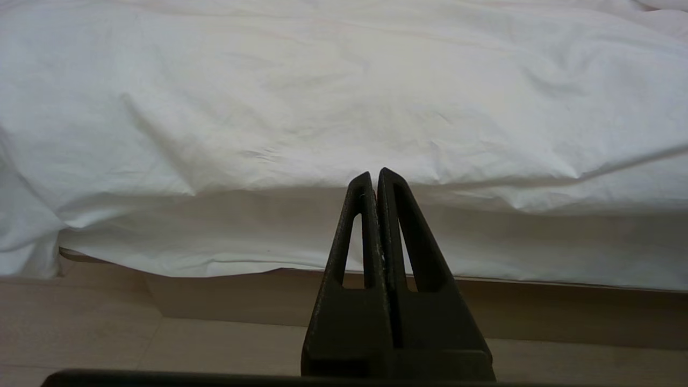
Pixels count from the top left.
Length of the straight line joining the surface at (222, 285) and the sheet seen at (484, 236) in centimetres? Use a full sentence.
The direct distance between the surface at (222, 285) and the sheet seen at (484, 236) works out to 53.4 centimetres.
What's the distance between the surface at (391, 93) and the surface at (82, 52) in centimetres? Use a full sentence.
The vector from the surface at (391, 93) to the surface at (82, 52) has a length of 35.8 centimetres.
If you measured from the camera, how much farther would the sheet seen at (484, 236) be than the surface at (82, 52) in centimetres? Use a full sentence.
The distance from the camera to the sheet seen at (484, 236) exceeds that to the surface at (82, 52) by 12.5 centimetres.
